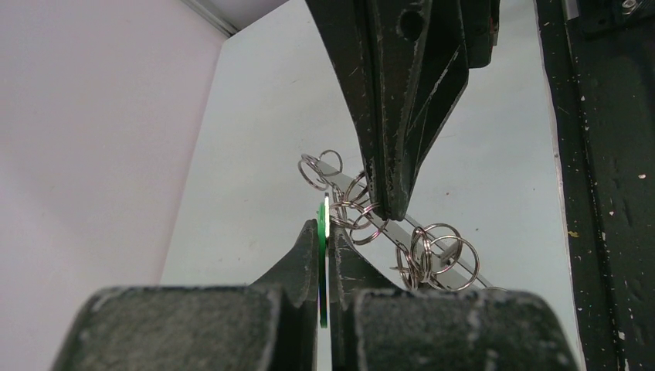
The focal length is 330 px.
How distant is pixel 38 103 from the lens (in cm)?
56.6

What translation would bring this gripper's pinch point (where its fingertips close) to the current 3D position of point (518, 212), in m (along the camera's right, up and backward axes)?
(0.187, -0.007, -0.176)

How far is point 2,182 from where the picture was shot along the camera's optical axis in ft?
1.71

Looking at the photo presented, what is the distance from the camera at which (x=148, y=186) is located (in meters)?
0.70

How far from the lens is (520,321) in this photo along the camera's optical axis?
32 millimetres

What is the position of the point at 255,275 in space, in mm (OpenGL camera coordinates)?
(-116, -140, -518)

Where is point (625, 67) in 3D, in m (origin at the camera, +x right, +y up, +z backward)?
(0.275, 0.110, -0.306)

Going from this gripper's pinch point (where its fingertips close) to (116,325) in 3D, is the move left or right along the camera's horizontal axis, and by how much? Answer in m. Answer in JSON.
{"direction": "left", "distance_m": 0.019}

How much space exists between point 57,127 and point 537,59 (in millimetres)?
747

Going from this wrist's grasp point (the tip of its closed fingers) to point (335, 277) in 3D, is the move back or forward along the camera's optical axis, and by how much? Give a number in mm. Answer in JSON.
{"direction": "back", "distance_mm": 64}

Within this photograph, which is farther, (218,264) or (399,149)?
(218,264)

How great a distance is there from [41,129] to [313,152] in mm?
475

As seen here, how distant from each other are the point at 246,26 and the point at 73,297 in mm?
737

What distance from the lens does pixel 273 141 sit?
60.5 cm

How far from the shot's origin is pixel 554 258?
296 mm

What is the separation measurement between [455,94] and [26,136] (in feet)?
2.26

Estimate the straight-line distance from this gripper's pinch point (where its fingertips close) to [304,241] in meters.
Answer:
0.04

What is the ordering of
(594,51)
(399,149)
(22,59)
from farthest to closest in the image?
(22,59), (594,51), (399,149)

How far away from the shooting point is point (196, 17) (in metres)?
0.84

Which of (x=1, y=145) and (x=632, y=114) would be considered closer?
(x=632, y=114)

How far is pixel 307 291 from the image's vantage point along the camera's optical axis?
0.240ft

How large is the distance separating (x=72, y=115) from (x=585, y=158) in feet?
2.55

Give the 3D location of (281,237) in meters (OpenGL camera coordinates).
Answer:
(-0.074, -0.079, -0.511)

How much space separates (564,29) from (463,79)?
0.31 m

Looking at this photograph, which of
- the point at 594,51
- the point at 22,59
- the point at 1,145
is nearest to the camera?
the point at 594,51

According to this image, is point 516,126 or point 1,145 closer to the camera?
point 516,126

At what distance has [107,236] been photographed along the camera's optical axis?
0.62m
